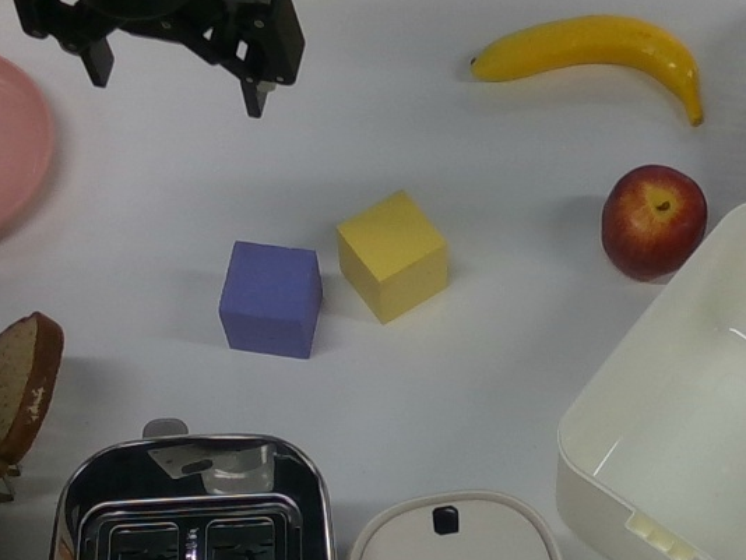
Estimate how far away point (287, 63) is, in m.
0.67
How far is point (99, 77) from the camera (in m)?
0.72
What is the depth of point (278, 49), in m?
0.65
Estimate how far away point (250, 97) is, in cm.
70.6
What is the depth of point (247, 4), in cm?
63.4
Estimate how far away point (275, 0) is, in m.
0.64
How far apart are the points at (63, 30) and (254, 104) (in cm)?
11.0
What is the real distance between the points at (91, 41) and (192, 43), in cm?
6.0
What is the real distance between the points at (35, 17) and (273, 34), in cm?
13.6
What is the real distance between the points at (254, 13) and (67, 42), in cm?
12.7
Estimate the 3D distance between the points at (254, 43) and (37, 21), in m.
0.12
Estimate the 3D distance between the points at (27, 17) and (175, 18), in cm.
9.3
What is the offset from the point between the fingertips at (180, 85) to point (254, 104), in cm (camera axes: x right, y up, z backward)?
4.7, -1.6, 1.9
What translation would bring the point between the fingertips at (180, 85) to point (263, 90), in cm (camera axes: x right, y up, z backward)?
5.2, -0.9, 2.6
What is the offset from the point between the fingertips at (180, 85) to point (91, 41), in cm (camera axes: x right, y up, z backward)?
-3.5, 0.8, 6.0
